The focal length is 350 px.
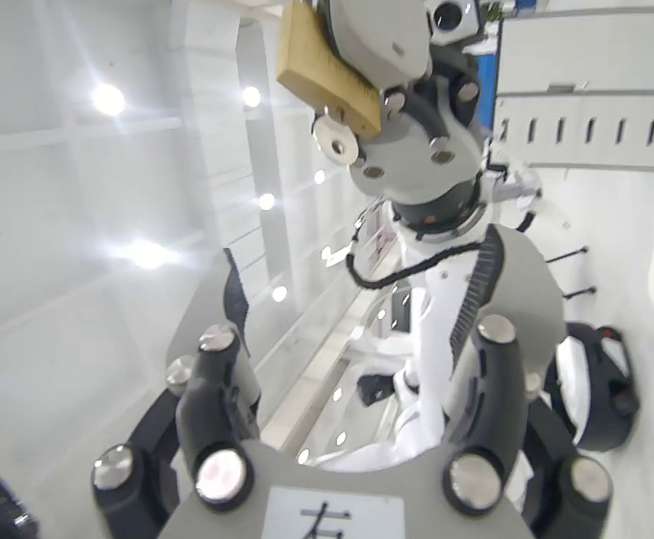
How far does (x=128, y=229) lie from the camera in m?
3.757

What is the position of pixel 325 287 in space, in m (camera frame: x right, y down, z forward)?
(0.043, 0.321, 6.909)

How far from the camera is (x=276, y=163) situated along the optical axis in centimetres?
539.0

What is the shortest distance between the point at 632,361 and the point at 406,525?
1.957 m

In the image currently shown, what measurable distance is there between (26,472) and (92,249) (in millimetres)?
2149

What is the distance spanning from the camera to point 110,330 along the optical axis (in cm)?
388.5

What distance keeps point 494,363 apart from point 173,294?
4.816m

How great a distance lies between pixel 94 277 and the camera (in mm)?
3535

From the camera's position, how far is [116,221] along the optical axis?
3.628 meters

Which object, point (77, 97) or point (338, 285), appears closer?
point (77, 97)

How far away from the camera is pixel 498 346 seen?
0.313ft

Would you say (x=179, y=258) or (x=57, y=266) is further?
(x=179, y=258)

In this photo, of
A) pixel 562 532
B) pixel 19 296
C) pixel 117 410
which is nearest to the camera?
pixel 562 532

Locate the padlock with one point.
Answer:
(320, 69)

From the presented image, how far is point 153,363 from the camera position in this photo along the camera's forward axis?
4.397 meters

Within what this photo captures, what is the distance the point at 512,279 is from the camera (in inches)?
4.36

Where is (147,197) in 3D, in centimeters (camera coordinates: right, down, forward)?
(-205.6, -84.9, 392.7)

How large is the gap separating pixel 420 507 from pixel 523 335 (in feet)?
0.195
